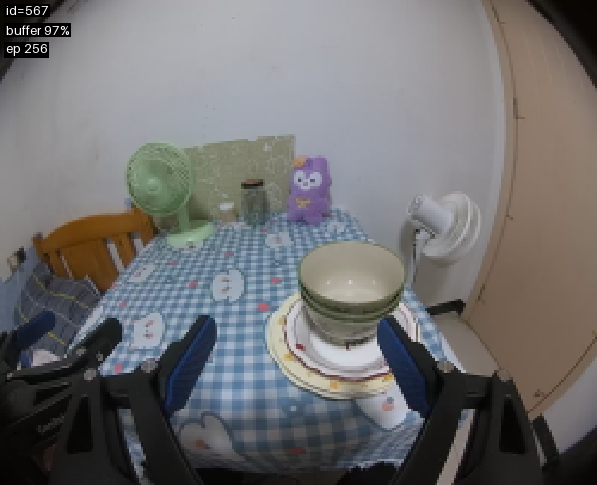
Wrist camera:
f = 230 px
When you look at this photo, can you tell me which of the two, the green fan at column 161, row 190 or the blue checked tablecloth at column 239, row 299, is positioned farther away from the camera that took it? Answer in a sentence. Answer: I think the green fan.
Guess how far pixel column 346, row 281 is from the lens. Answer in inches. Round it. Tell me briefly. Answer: Depth: 12 inches.
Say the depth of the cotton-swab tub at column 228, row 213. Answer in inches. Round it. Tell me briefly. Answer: Roughly 28 inches from the viewpoint.
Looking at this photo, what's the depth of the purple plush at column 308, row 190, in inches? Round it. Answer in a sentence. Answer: It's roughly 27 inches from the lens.
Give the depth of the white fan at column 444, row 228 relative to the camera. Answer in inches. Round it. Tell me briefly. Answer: Close to 27 inches.
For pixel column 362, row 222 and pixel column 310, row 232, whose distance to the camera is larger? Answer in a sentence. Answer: Pixel column 362, row 222 sits farther back.
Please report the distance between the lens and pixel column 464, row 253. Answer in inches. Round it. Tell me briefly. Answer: Close to 24 inches.
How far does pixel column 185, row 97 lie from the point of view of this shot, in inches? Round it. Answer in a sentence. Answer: That's 22 inches.
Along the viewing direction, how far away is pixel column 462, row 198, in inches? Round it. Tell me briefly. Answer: About 25 inches.
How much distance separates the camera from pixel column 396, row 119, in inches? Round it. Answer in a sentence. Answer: The camera is 27 inches from pixel column 396, row 119.
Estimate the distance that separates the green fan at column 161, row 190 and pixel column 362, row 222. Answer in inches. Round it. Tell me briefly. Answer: Around 28 inches, point to point.
